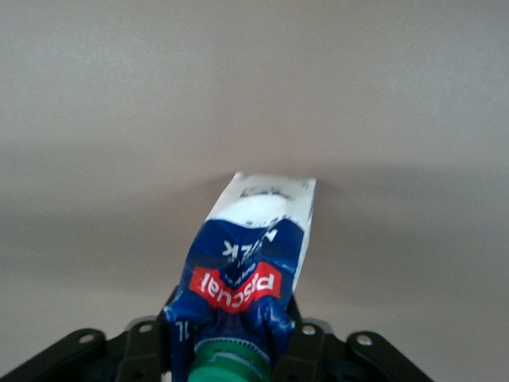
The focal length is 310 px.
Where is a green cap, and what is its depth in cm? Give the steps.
Position in the image: (223, 360)
Opposite edges: (194, 360), (266, 360)
Size in the image = 266 - 194 = 72 px
Real size ≈ 2.2 cm
Distance = focal length · real size / size in the image = 310 · 2.2 / 72 = 9.5 cm
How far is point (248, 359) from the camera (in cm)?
9.3
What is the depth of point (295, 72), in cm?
28.0
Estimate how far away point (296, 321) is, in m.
0.12
